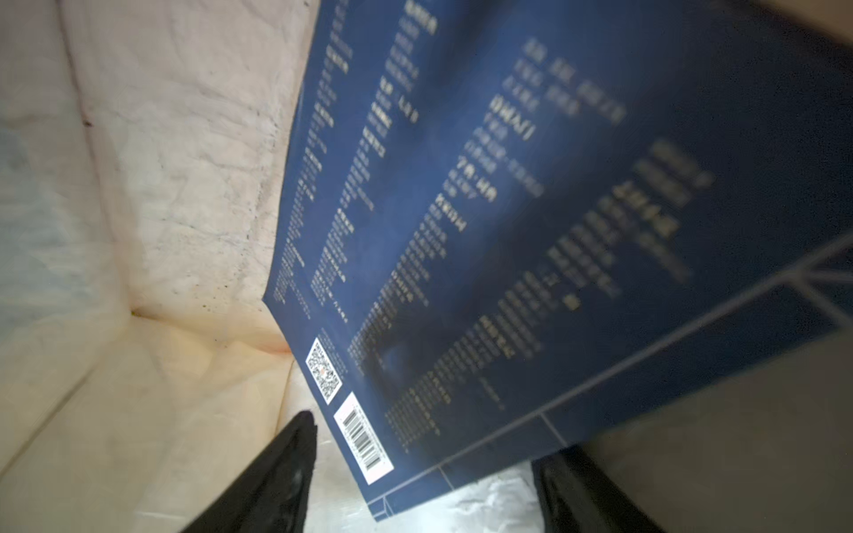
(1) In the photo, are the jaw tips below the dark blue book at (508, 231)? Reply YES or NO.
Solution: YES
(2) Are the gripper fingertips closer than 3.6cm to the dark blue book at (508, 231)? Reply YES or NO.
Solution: NO
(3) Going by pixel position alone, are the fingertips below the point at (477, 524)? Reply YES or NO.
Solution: NO
